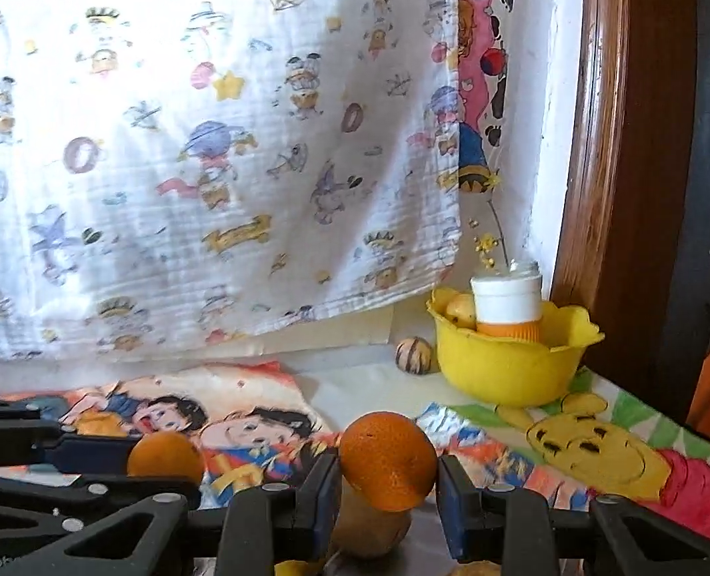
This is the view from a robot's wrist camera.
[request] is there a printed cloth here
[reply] yes
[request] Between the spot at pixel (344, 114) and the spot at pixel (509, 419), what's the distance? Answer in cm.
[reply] 38.1 cm
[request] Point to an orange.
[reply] (167, 455)
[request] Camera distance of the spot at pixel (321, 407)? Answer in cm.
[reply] 52.4 cm
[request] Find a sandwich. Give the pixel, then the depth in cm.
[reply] I can't spot any sandwich.
